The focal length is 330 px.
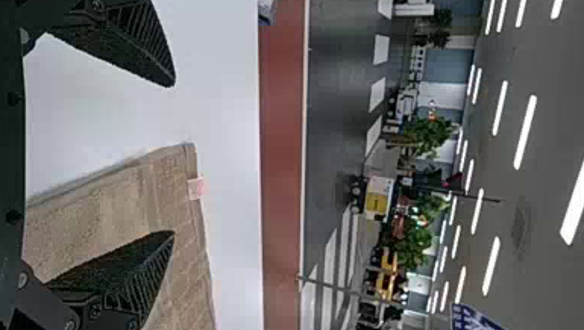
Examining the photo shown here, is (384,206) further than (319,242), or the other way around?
(384,206)

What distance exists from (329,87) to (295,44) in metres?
1.16

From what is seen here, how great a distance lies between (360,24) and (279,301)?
3.85 meters

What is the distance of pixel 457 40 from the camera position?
489.42 inches

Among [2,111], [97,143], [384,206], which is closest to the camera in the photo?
[2,111]

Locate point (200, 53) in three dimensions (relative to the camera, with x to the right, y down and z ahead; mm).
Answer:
(-104, -128, 376)

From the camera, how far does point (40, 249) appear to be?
24.3 cm

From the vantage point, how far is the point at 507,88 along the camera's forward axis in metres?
7.02

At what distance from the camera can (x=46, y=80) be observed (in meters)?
0.23

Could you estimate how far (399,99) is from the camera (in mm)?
9034

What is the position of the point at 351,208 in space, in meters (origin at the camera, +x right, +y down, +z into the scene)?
(1.067, 0.777, 5.909)

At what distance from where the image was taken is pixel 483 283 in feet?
21.88

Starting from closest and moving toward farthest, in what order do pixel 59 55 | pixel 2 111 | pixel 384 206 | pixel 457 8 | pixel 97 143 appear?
1. pixel 2 111
2. pixel 59 55
3. pixel 97 143
4. pixel 384 206
5. pixel 457 8

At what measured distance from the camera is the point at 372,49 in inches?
230.72

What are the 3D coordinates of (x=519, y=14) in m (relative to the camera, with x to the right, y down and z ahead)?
(4.869, -3.231, 6.757)

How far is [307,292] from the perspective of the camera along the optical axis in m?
4.04

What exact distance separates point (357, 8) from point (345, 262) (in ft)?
14.09

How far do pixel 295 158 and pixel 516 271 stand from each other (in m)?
4.29

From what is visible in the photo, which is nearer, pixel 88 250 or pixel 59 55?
pixel 59 55

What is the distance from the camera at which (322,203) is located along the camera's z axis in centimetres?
411.1

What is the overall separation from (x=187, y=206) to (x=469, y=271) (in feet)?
30.19

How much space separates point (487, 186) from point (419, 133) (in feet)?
7.01

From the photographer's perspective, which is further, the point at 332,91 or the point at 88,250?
the point at 332,91
